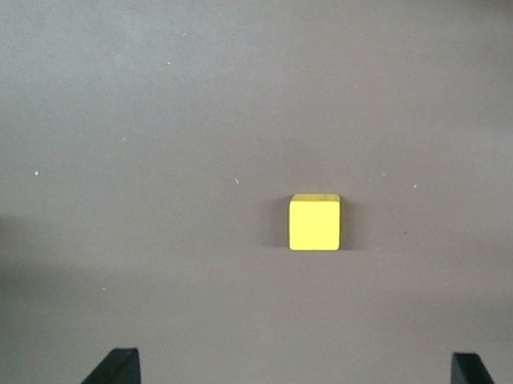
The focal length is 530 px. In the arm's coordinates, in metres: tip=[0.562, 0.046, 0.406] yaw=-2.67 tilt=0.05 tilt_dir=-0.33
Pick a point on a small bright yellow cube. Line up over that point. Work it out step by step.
Small bright yellow cube: at (315, 212)
Where the gripper would land: (333, 202)
Offset right in the image ≈ -0.017 m
Offset up in the image ≈ -0.009 m
Image right, in the arm's axes = (cos(yaw), sin(yaw)) = (cos(-2.67), sin(-2.67)) = (-0.891, -0.454)
Image up, in the arm's axes = (-sin(yaw), cos(yaw)) = (0.454, -0.891)
Move = offset right × image right + offset up × image up = -0.017 × (-0.891, -0.454) + (-0.009) × (0.454, -0.891) = (0.011, 0.016) m
Goal = tip + move = (0.562, 0.046) + (0.011, 0.016) = (0.573, 0.062) m
Length of the move = √(0.011² + 0.016²) = 0.019 m
Lined up before moving (within 0.02 m)? 0.019 < 0.02, so yes
